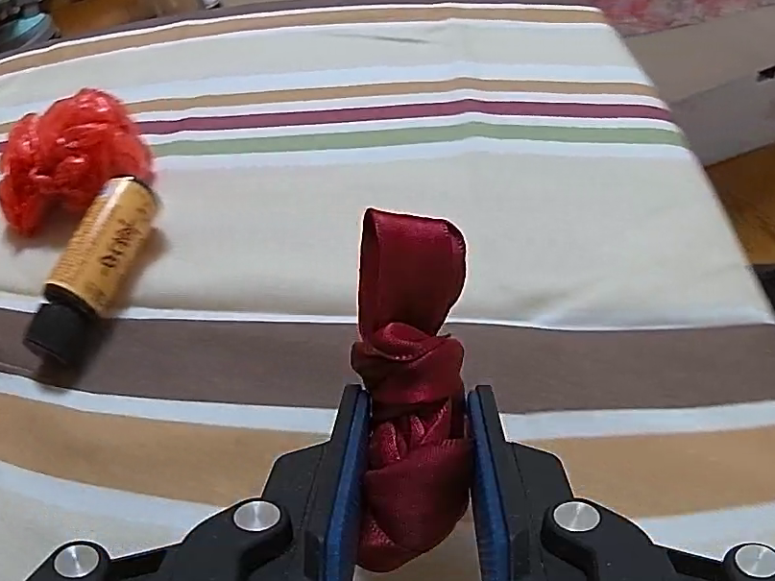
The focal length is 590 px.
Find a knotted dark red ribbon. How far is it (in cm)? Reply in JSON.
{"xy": [409, 408], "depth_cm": 10.9}
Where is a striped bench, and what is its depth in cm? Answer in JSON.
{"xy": [227, 408], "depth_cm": 15.9}
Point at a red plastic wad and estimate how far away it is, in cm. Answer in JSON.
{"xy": [68, 163], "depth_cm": 19.4}
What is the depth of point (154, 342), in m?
0.175
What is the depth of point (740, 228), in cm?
107.7
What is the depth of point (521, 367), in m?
0.165
